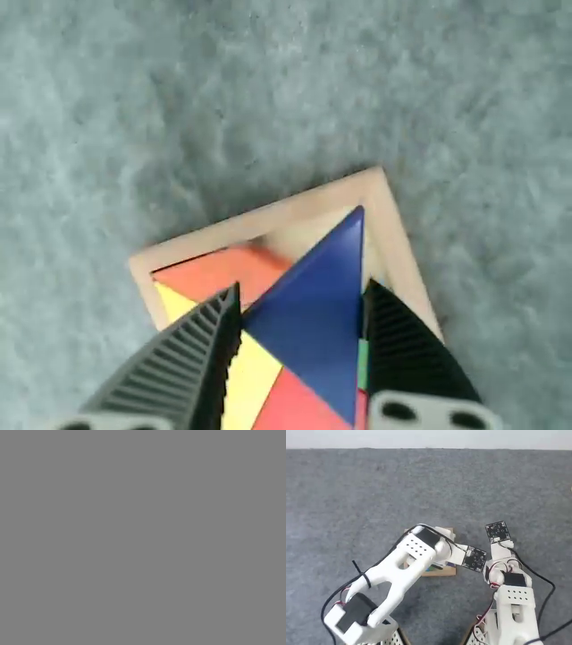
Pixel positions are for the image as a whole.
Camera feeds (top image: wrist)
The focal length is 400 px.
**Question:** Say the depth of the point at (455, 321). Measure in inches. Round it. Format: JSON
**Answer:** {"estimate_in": 7}

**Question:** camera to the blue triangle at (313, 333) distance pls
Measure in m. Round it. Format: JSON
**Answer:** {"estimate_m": 0.12}

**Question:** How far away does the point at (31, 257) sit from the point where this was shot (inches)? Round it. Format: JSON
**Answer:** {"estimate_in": 8}

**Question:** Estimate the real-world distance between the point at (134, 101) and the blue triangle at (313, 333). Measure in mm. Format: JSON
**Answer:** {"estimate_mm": 118}

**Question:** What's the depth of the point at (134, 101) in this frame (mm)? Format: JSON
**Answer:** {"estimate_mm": 167}

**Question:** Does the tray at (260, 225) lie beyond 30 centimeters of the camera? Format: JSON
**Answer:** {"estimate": false}

